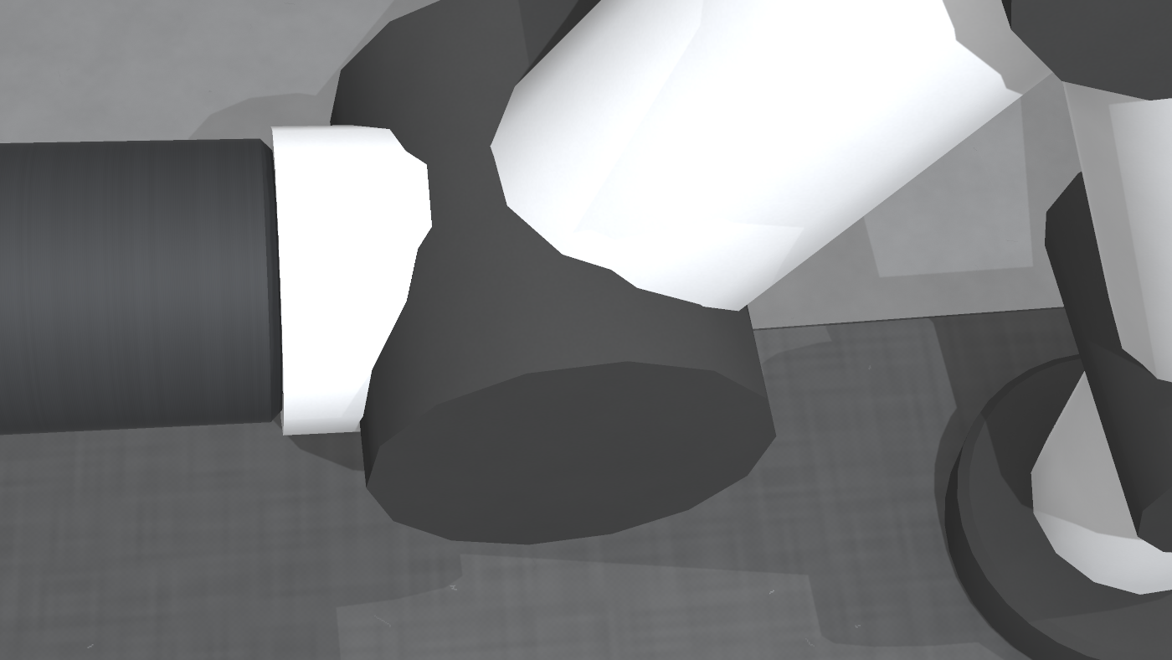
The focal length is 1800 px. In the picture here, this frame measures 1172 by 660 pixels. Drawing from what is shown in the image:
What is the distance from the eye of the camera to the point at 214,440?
2.500 feet

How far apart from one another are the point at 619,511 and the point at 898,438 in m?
0.306

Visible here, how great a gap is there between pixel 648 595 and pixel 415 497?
28.8 cm

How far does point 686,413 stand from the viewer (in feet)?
1.442

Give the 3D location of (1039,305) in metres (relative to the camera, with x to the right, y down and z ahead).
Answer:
(0.428, -0.023, 1.704)

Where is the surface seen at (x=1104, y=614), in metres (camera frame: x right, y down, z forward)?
(0.199, 0.109, 0.693)

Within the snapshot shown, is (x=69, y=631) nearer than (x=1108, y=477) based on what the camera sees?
No

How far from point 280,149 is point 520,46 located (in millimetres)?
65

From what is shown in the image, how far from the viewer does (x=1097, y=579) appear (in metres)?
0.696

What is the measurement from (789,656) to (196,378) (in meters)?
0.353

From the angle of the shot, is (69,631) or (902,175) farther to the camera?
(69,631)

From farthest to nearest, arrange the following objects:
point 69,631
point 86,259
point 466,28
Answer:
point 69,631, point 466,28, point 86,259

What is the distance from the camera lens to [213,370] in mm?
436

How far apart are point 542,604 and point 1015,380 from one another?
8.47 inches

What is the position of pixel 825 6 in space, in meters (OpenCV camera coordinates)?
(0.049, -0.066, 0.366)

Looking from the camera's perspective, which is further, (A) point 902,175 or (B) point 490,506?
(B) point 490,506

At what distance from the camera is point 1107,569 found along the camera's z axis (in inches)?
27.02

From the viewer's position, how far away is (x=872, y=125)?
1.250 feet

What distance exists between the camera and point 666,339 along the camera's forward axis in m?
0.420

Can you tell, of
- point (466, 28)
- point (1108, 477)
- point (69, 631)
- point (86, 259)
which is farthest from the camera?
point (69, 631)

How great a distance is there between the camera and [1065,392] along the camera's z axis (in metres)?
0.739

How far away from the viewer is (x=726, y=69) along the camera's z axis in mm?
384

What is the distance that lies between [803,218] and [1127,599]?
356mm
